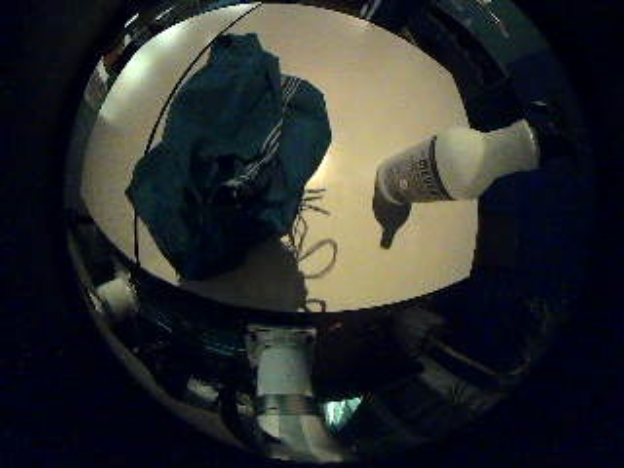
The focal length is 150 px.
1. Locate a white spray bottle with one point.
column 459, row 166
2. How far does the camera sit from point column 307, row 73? Use metres.
0.222
